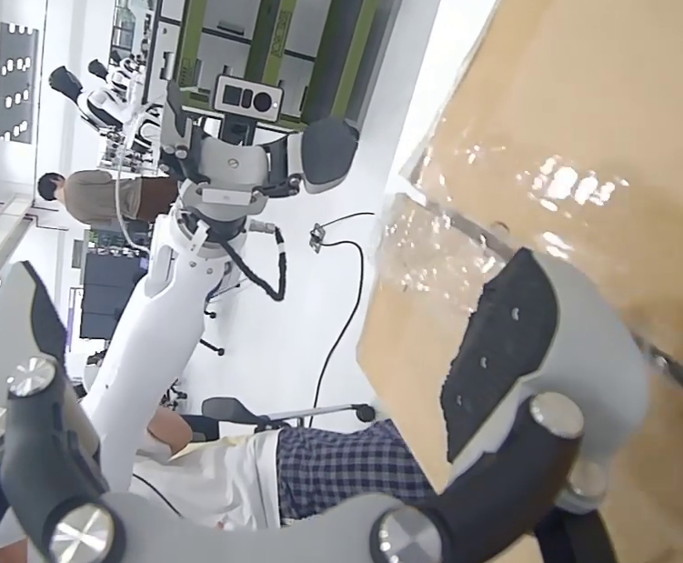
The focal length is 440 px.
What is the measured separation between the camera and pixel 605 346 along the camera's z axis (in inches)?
3.27

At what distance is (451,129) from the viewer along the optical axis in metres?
0.204

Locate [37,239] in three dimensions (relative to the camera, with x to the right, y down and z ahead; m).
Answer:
(-4.041, -0.534, 5.091)

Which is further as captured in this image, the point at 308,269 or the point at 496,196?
the point at 308,269

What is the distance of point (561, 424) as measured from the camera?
0.247 feet

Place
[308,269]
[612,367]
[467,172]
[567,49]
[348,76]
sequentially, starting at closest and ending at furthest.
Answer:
[612,367], [567,49], [467,172], [348,76], [308,269]

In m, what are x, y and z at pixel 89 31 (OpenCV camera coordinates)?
(-3.157, -3.151, 4.649)

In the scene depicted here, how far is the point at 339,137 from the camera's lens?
313 millimetres

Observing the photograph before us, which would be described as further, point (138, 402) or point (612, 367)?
point (138, 402)

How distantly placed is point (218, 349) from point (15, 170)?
430.6cm

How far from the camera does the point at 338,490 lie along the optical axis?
2.546 ft

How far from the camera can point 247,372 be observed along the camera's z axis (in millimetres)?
2682

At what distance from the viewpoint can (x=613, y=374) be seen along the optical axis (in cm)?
8.2

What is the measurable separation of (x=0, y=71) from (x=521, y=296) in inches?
264.62

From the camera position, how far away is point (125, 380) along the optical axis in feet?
1.361

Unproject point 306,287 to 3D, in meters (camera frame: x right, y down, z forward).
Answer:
(-0.188, 0.023, 2.106)

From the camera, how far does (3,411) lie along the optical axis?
0.071 m

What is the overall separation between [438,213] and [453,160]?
0.025 metres

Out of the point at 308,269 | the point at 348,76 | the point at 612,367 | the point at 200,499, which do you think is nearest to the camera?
the point at 612,367

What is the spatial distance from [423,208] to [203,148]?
0.622 ft

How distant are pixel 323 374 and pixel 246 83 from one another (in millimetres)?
1638

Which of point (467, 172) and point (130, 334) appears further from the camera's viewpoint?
point (130, 334)

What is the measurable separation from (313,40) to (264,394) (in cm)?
180.7
